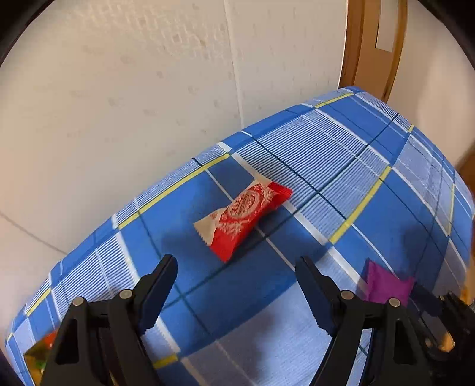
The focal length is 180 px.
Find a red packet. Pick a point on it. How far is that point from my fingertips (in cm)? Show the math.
Where the fingertips would meet: pixel (236, 253), depth: about 13.1 cm
Red packet: pixel (223, 229), depth: about 16.6 cm
Ahead = object depth - fingertip depth = 16.6 - 13.1 = 3.5 cm
Right of the fingertips: about -1.2 cm
Down from the fingertips: about -1.3 cm
Straight-line distance = sqrt(ahead^2 + right^2 + down^2) = sqrt(3.5^2 + (-1.2)^2 + (-1.3)^2) = 3.9 cm
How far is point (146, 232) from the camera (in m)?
0.19
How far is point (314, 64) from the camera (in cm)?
26.7
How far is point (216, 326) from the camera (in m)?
0.14
